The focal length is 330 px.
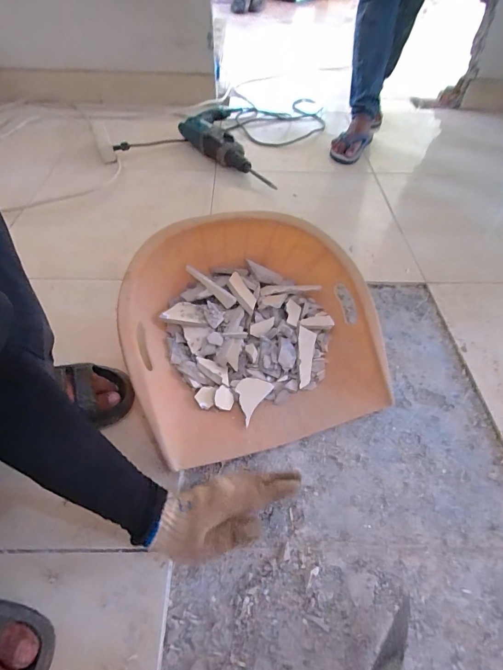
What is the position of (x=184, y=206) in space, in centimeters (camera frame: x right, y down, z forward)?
(-22.0, -42.0, 108.0)

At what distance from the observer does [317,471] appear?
0.495m

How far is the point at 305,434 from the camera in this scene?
0.516 metres

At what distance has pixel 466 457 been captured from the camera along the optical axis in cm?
51.2

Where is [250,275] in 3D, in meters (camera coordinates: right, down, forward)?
(-0.002, -0.125, 0.687)

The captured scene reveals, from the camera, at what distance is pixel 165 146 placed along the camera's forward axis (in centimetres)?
109.6

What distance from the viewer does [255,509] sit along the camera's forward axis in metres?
0.384

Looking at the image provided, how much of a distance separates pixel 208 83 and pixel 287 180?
2.004 feet

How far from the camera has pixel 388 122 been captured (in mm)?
1212

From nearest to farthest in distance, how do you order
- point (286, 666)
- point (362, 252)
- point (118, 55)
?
point (286, 666) < point (362, 252) < point (118, 55)

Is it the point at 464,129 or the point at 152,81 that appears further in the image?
the point at 152,81

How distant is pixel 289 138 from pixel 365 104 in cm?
27.5

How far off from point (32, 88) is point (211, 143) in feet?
2.861

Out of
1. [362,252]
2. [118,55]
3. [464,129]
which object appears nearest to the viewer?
[362,252]

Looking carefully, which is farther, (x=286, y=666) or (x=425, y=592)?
(x=425, y=592)

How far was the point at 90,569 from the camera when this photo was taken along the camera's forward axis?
412 mm

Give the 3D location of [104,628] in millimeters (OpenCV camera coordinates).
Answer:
(-168, 335, 377)

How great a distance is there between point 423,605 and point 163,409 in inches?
16.60

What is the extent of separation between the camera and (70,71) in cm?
127.9

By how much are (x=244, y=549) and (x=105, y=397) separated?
29.4 centimetres

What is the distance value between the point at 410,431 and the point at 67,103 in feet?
5.383

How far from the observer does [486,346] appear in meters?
0.636

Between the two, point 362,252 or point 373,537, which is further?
point 362,252
